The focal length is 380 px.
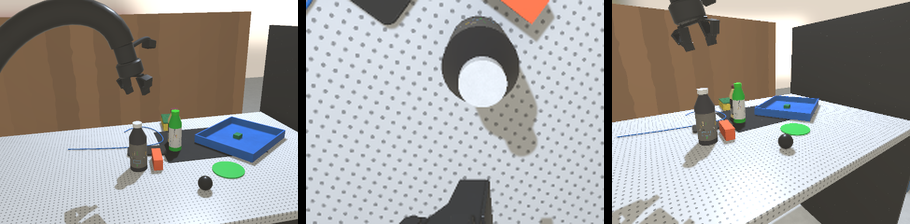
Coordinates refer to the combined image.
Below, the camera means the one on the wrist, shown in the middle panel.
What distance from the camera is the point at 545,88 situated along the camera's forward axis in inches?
15.68

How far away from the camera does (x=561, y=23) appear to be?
375 mm

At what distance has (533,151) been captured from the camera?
42.3 centimetres

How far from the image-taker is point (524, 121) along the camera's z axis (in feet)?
1.350

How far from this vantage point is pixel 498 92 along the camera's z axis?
234 mm

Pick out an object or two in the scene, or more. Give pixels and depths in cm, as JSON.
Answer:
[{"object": "bottle", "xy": [479, 72], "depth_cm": 23.0}]

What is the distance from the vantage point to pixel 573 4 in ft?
1.208

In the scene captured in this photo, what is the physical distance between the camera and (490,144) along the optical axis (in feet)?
1.385
